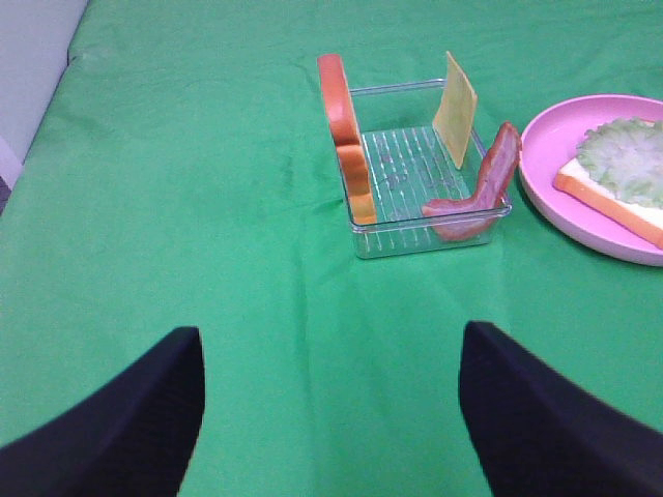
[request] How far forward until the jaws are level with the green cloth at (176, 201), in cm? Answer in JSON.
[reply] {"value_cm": 37.8}
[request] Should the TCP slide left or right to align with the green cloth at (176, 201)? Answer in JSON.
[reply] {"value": "left"}
